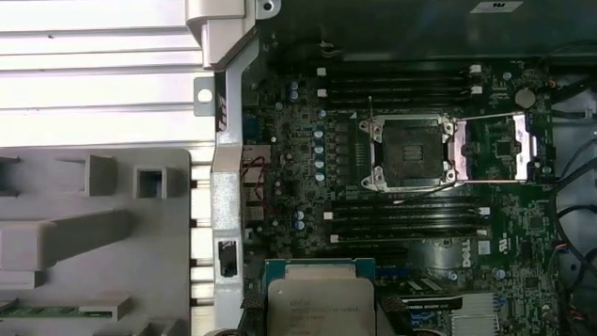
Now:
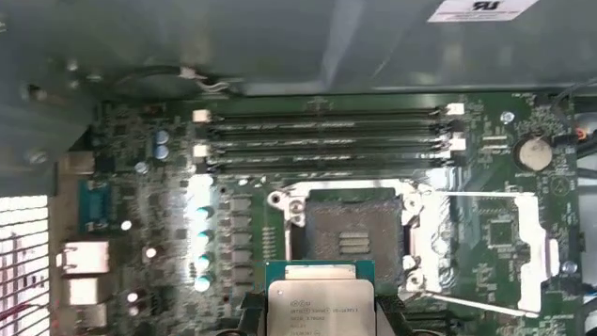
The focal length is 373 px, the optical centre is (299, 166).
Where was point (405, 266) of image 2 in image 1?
[445, 168]
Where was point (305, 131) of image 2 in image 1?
[381, 83]
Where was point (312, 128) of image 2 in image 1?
[386, 81]
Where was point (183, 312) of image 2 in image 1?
[305, 196]
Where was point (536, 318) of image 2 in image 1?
[526, 201]
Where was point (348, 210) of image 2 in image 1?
[408, 132]
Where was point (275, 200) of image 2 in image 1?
[363, 126]
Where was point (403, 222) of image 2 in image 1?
[443, 140]
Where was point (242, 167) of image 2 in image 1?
[342, 105]
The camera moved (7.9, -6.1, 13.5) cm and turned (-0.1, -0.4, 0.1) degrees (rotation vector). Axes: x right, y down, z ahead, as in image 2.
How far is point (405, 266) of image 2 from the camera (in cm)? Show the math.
Same point in image 1: (445, 168)
Lens distortion: small
Without the rotation = (445, 168) rotated by (0.1, 0.4, -0.1) degrees = (448, 167)
Parallax in y = 167 - 266 = -99 px
Pixels from centre = 167 - 166 = 1 px
Depth = (focal length * move down - pixels from centre * move ahead) / parallax = (373 * (-6.1) - 1 * 13.5) / (-99) = (-2275.3 - 13.5) / (-99) = -2288.8 / (-99) = 23.1 cm
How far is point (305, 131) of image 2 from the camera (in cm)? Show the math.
Same point in image 1: (381, 83)
Lens distortion: small
Without the rotation = (381, 83) rotated by (0.1, 0.4, -0.1) degrees = (384, 82)
Parallax in x = 384 - 305 = 79 px
Pixels from centre = 384 - 299 = 85 px
Depth = (focal length * move right - pixels from centre * move ahead) / parallax = (373 * 7.9 - 85 * 13.5) / 79 = (2946.7 - 1147.5) / 79 = 1799.2 / 79 = 22.8 cm
